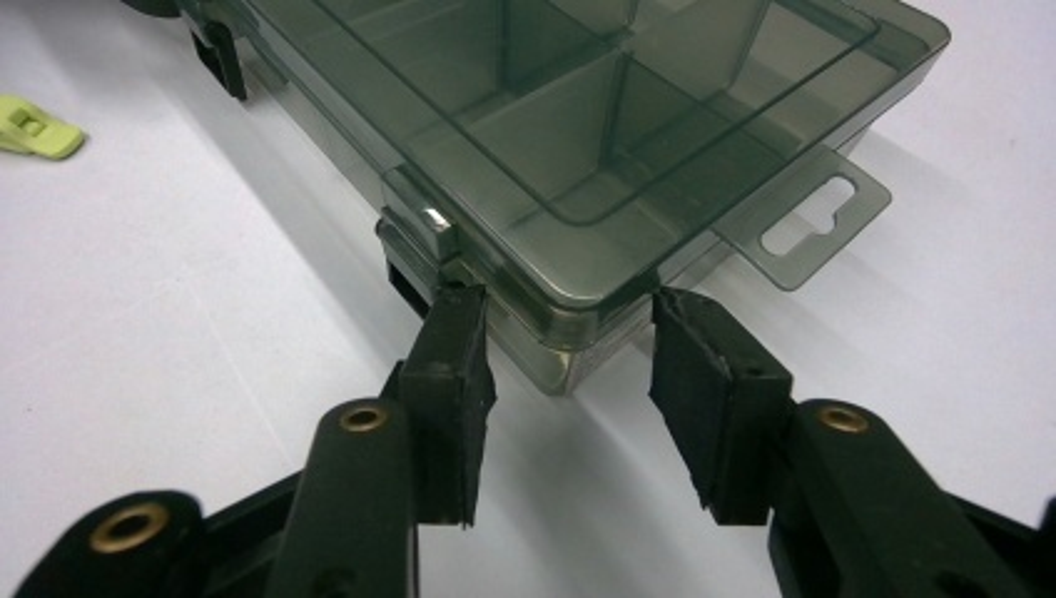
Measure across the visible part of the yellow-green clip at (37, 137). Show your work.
Actual size ~ 1.3 cm
Edge pixels: (35, 152), (43, 111)
Apparent size = sqrt((43 - 35)**2 + (152 - 111)**2) = 42 px
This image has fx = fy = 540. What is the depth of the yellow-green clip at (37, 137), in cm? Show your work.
Depth = focal length * actual size / apparent size = 540 * 1.3 / 42 = 16.7 cm
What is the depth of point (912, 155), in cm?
17.8
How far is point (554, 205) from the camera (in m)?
0.102
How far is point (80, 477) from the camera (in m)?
0.117
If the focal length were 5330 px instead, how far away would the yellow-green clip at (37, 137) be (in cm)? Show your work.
Depth = focal length * actual size / apparent size = 5330 * 1.3 / 42 = 165.0 cm
